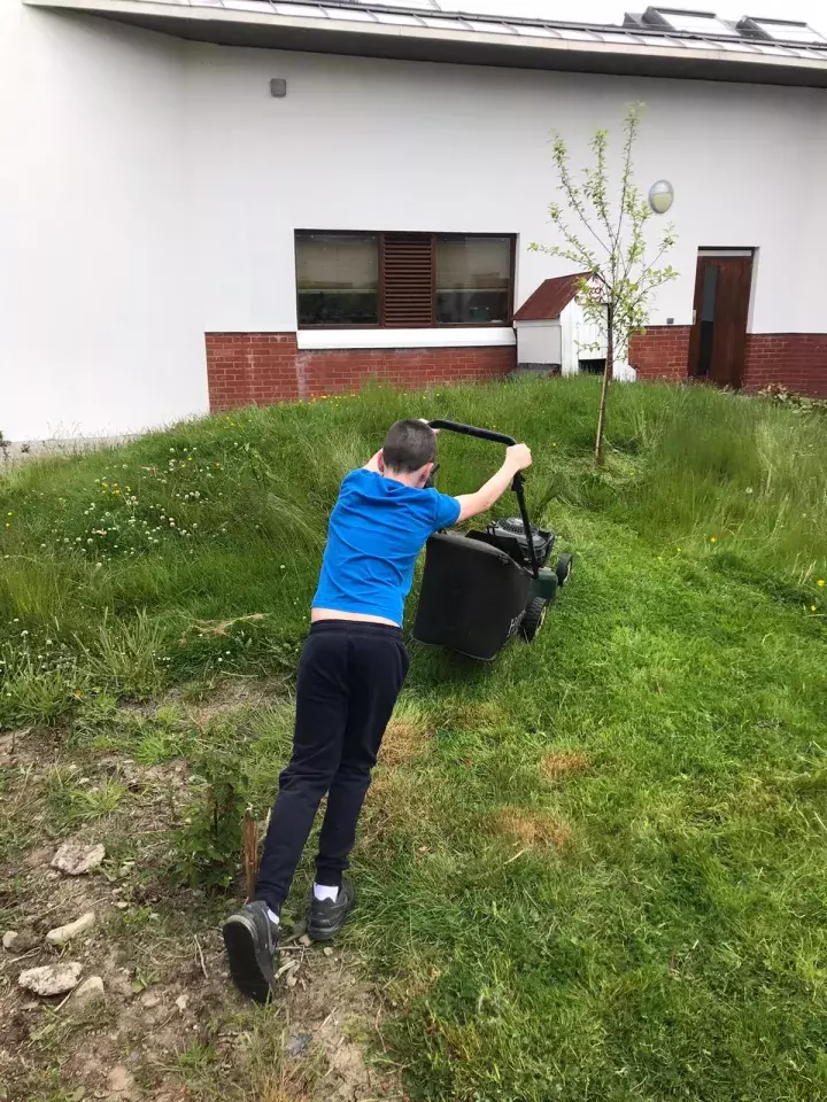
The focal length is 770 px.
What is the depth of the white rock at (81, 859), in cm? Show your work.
Edges: (52, 857), (102, 860)
Physical size ≈ 18.4 cm
Size in the image = √((102 - 52)² + (860 - 857)²) = 50 px
Depth = focal length × physical size / size in the image = 770 × 18.4 / 50 = 283.4 cm
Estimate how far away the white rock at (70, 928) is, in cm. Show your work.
Edges: (45, 942), (95, 917)
Physical size ≈ 18.2 cm
Size in the image = √((95 - 45)² + (942 - 917)²) = 56 px
Depth = focal length × physical size / size in the image = 770 × 18.2 / 56 = 250.2 cm
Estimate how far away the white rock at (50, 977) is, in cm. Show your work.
Edges: (17, 983), (81, 973)
Physical size ≈ 19.6 cm
Size in the image = √((81 - 17)² + (983 - 973)²) = 65 px
Depth = focal length × physical size / size in the image = 770 × 19.6 / 65 = 232.2 cm
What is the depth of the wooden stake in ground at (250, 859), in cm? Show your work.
Edges: (246, 808), (250, 899)
Physical size ≈ 29.5 cm
Size in the image = √((250 - 246)² + (899 - 808)²) = 91 px
Depth = focal length × physical size / size in the image = 770 × 29.5 / 91 = 249.6 cm
